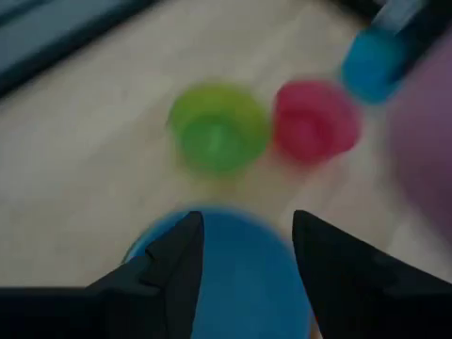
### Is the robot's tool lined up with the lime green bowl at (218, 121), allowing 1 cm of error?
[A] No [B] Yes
A

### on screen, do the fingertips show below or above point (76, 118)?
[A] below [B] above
A

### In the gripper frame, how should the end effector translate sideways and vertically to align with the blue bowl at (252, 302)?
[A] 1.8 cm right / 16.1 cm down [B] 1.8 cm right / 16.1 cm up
A

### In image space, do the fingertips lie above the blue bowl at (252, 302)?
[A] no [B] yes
B

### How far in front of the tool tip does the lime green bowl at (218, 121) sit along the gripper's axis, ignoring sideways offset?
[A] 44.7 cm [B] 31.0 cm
B

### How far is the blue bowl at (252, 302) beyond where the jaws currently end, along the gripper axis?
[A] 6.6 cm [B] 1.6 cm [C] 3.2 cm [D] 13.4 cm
D

